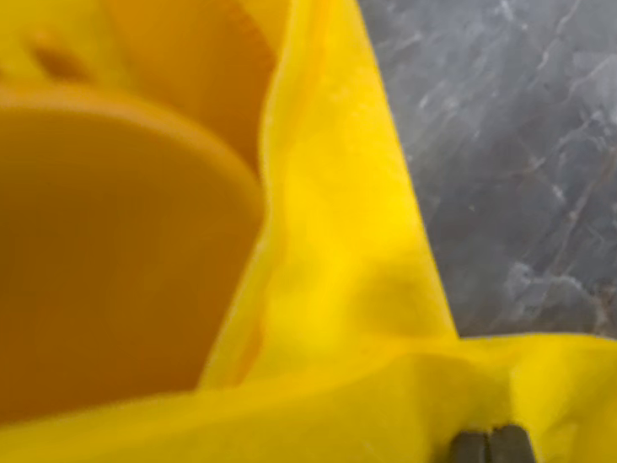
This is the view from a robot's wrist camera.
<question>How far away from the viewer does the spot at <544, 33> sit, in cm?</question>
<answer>Depth: 7.9 cm.</answer>
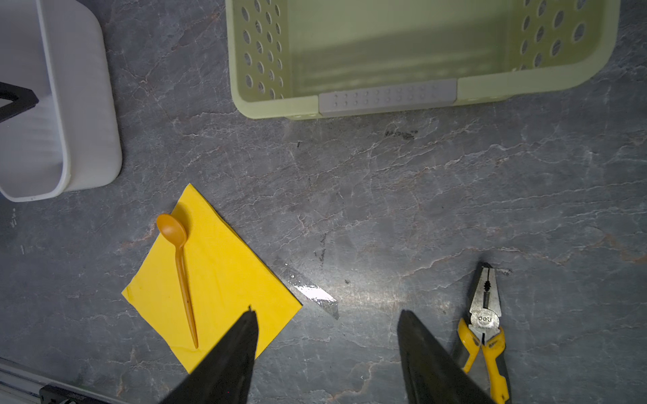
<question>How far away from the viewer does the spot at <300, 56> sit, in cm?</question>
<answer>Depth: 22.4 cm.</answer>
